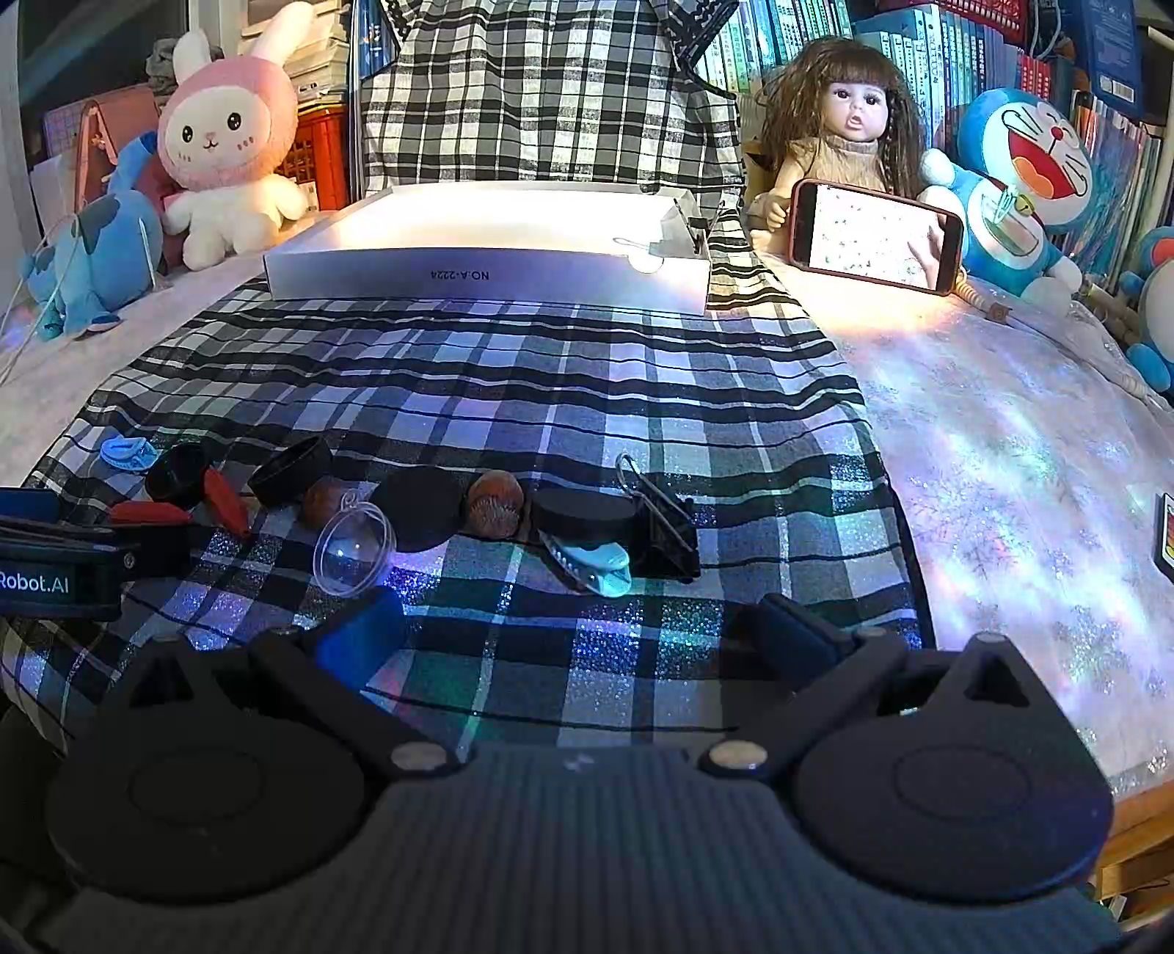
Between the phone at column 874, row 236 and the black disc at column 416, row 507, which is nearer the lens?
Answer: The black disc.
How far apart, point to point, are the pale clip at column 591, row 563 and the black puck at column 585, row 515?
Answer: Roughly 1.4 centimeters.
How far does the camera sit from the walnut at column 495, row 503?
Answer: Roughly 17.4 centimeters.
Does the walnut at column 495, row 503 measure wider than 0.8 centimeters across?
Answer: Yes.
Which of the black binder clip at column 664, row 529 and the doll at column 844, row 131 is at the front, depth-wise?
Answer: The black binder clip.
